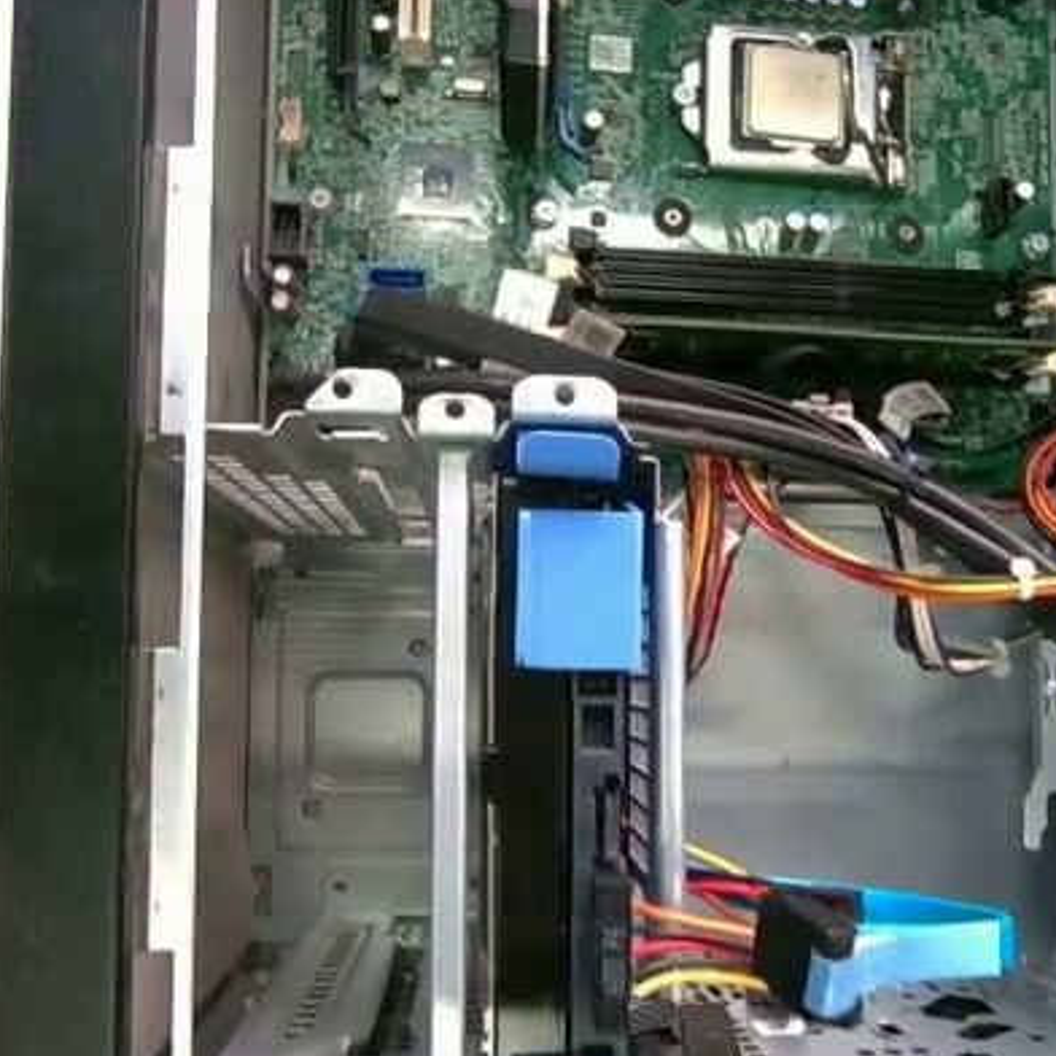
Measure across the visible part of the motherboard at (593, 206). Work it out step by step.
Real size ≈ 24.4 cm
Opposite edges: (270, 206), (1054, 206)
Apparent size = 1054 − 270 = 784 px
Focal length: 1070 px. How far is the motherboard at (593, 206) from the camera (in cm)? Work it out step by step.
Distance = focal length × real size / apparent size = 1070 × 24.4 / 784 = 33.3 cm
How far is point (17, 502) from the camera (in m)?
0.148
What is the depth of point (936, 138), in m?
0.337
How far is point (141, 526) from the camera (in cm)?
15.2
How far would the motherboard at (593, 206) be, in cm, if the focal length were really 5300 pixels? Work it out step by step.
Distance = focal length × real size / apparent size = 5300 × 24.4 / 784 = 164.9 cm
